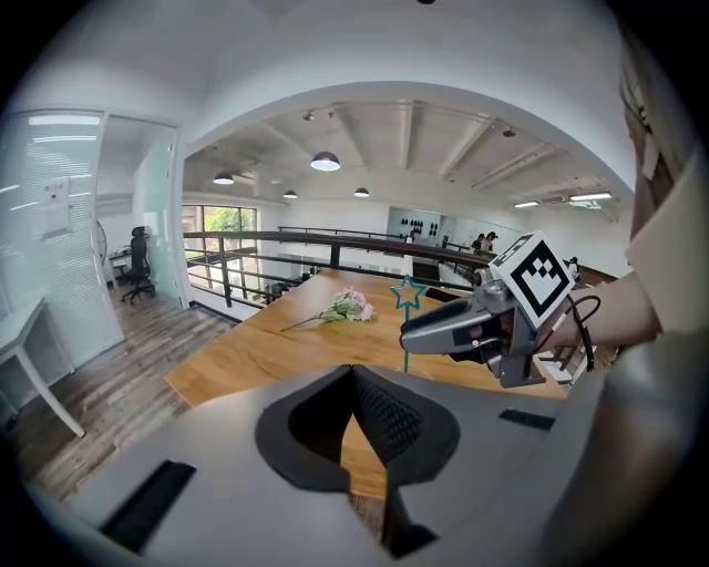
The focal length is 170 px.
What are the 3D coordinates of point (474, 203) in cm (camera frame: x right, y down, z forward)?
(285.4, -189.9, 315.5)

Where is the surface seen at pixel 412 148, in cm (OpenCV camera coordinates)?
(100.3, -225.6, 223.5)

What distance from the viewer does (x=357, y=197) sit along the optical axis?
3.52m

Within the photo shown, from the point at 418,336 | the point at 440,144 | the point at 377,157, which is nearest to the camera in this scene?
the point at 418,336

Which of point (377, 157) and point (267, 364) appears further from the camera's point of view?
point (377, 157)

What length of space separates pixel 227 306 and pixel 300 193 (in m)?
3.43

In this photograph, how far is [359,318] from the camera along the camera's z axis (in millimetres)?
370

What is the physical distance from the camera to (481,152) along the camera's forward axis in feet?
5.63

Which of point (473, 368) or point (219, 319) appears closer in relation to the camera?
point (473, 368)

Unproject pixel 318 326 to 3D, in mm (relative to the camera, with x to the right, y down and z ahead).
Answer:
(-72, 89, 345)

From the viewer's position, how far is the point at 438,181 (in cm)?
309.4

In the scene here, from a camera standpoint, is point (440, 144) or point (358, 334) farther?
point (440, 144)

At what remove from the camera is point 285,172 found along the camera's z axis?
2.99 m

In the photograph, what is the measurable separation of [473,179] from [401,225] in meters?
1.96

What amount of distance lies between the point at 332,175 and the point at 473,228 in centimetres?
359.5

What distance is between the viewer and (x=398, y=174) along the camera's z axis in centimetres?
316.3

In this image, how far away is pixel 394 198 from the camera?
3461mm

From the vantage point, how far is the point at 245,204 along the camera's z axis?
2.75 meters

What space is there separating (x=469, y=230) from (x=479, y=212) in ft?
1.73

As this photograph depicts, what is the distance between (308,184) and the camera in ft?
11.34

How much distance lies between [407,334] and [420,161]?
3.65 m

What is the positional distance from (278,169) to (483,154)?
11.860 feet

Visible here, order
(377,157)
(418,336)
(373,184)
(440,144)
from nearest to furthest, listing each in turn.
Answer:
(418,336) < (440,144) < (377,157) < (373,184)
